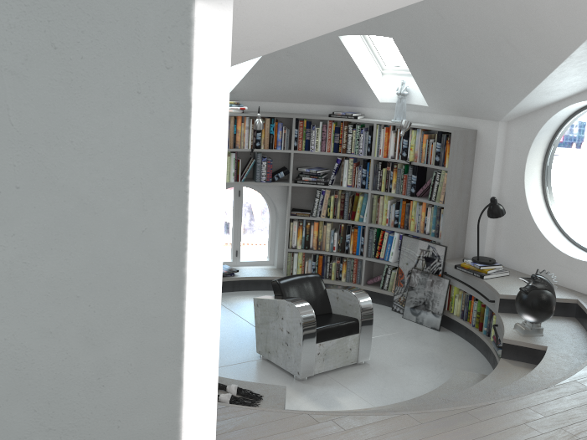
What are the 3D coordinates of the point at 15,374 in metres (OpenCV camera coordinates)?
(-0.99, 0.55, 2.62)

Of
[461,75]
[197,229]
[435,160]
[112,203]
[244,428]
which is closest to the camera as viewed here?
[112,203]

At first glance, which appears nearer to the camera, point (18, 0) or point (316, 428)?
point (18, 0)

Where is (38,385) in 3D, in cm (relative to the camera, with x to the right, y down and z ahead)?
(-92, 60, 268)

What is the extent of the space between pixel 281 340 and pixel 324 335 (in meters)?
0.38

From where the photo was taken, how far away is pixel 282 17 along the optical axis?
3935 millimetres

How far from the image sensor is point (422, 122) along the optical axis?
8.20 meters

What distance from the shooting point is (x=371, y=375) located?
21.5 ft

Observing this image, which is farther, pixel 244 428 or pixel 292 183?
pixel 292 183

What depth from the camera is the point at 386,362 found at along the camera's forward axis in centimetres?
685

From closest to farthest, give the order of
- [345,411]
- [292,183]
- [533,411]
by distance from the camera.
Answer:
1. [533,411]
2. [345,411]
3. [292,183]

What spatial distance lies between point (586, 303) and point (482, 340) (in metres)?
1.02

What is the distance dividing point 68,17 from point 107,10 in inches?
5.5

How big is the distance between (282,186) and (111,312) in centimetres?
608

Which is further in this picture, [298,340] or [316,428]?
[298,340]

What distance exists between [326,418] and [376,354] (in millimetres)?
2832

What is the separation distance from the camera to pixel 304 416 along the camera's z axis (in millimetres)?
4276

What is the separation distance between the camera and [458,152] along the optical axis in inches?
300

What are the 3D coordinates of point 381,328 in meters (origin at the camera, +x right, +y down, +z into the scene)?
(0.90, 1.12, 7.71)

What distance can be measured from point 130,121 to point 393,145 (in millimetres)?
5700

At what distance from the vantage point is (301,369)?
628cm

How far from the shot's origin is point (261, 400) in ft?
15.8

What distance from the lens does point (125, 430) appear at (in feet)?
9.56
